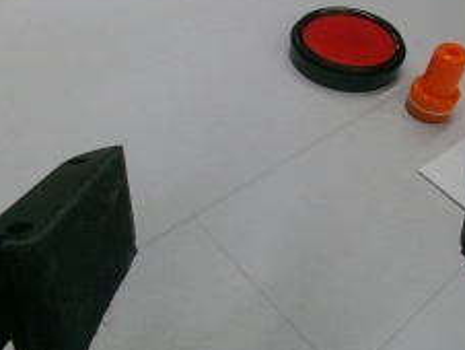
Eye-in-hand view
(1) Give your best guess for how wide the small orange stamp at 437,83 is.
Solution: From the image, the width of the small orange stamp at 437,83 is estimated at 0.9 inches.
